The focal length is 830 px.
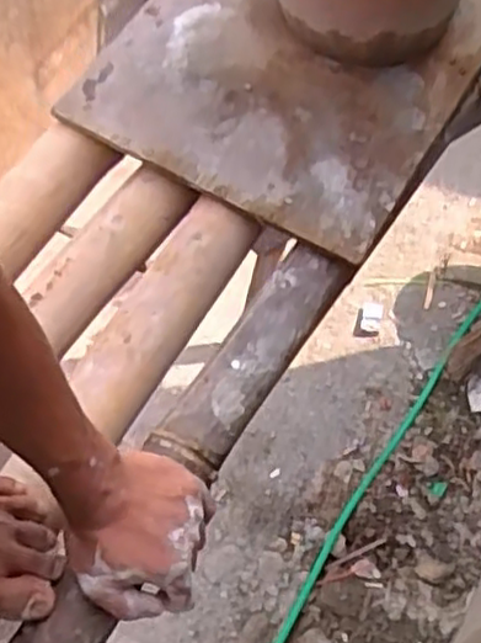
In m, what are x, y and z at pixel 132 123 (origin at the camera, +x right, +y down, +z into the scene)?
(-0.088, -0.163, 0.717)

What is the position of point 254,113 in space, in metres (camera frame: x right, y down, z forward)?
(0.013, -0.177, 0.733)

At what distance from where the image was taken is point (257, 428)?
226.5 cm

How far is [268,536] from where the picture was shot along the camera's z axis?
7.069 ft

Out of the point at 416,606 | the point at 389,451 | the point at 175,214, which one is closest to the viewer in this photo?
the point at 175,214

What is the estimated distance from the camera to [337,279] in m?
0.68

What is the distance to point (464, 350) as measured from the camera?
2299 millimetres

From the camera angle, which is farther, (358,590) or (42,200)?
(358,590)

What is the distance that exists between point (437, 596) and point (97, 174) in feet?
5.40

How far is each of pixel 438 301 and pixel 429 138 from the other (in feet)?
5.92

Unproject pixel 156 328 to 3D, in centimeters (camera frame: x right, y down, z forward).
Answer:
(-6.4, 0.6, 66.4)

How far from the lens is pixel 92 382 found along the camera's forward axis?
631 millimetres

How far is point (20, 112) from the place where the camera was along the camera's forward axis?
2.54 meters

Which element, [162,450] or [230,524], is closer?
[162,450]

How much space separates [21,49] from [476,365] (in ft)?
4.98

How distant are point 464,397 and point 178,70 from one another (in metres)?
1.73

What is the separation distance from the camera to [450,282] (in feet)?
8.08

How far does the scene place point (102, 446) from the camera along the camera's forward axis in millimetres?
549

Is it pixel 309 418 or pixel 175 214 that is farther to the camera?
pixel 309 418

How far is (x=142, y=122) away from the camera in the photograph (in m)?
0.71

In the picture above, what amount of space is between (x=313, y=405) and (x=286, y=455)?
0.16 metres

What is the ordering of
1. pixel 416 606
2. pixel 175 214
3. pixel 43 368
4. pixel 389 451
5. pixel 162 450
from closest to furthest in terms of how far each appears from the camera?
pixel 43 368 → pixel 162 450 → pixel 175 214 → pixel 416 606 → pixel 389 451

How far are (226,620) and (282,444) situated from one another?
484 mm
